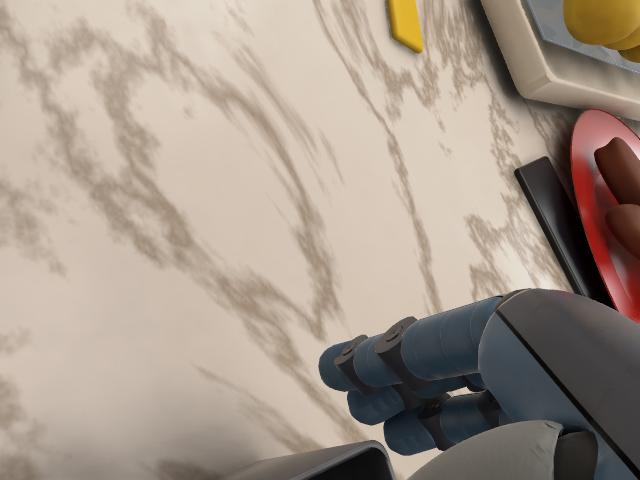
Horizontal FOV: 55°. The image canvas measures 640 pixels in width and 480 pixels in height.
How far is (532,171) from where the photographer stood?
561 millimetres

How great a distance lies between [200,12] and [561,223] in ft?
1.233

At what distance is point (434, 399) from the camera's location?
0.179 m

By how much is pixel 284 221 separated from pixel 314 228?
22 mm

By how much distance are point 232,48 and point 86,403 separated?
0.725 ft

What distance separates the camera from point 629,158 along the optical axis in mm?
613

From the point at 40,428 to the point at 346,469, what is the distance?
0.377 feet

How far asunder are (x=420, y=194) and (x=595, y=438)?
37.0cm

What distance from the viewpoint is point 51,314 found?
0.238 m

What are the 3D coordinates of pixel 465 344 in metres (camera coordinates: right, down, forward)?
(0.030, 0.022, 0.127)

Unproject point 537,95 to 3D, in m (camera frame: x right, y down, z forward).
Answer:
(0.210, -0.140, 0.592)

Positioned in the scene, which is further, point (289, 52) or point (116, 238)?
point (289, 52)

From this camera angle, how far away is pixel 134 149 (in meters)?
0.291

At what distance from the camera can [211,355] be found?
279mm

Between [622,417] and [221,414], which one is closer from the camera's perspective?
[622,417]

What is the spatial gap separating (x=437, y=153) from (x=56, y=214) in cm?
30.5

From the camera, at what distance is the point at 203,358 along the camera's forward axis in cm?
27.6

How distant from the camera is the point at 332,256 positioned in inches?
14.00

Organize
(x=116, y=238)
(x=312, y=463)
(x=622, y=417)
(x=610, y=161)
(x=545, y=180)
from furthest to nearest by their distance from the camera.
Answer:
(x=610, y=161), (x=545, y=180), (x=116, y=238), (x=312, y=463), (x=622, y=417)

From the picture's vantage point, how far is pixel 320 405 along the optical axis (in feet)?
1.019

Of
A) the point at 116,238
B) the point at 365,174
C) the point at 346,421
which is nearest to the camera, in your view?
the point at 116,238

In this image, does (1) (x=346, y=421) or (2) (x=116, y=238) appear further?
(1) (x=346, y=421)

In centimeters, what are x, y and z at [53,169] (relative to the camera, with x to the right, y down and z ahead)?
(-11.3, -3.0, 26.1)
